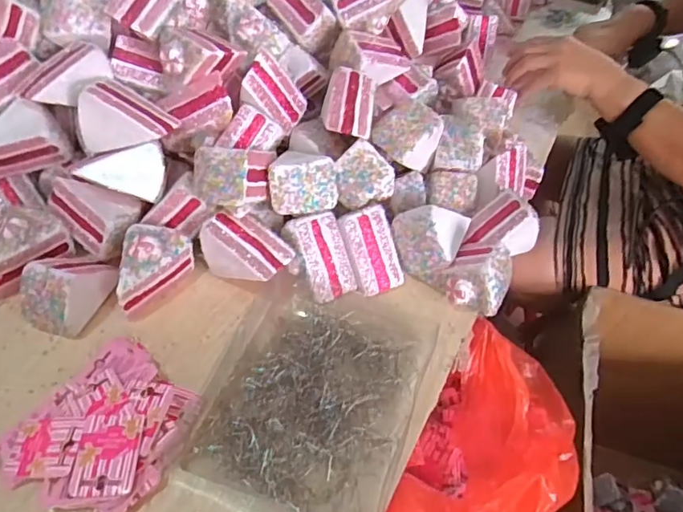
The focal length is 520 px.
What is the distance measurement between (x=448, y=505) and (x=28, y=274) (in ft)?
1.461

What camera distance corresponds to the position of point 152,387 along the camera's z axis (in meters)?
0.450

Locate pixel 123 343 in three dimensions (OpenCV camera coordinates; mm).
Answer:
(-208, 83, 488)

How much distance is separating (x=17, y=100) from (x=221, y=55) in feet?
0.779

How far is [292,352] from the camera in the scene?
499 mm

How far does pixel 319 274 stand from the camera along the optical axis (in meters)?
0.553

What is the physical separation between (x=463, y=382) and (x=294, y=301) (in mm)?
263

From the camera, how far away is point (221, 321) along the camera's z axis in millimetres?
532

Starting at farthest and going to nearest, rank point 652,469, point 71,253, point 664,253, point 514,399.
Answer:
point 652,469, point 664,253, point 514,399, point 71,253

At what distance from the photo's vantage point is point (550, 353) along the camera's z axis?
102.9 cm

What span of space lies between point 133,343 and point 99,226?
128 mm

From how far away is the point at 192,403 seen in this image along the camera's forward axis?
462mm

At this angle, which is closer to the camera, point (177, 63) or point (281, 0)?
point (177, 63)

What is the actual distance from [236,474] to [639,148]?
2.327 ft

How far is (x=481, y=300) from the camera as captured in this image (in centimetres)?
55.5

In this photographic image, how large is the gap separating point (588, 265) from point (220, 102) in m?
0.771

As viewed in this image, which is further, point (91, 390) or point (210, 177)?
point (210, 177)

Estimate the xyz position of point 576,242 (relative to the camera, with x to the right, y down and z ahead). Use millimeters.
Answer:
(444, -25, 1005)

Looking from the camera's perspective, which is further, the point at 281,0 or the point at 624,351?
the point at 624,351

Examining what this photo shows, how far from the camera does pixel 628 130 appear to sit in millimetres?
776

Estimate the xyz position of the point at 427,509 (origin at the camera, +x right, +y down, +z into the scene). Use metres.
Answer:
(0.078, 0.233, 0.481)

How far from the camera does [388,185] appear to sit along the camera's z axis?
0.573 meters

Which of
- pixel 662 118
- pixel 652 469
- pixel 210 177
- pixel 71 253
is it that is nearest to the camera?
pixel 210 177
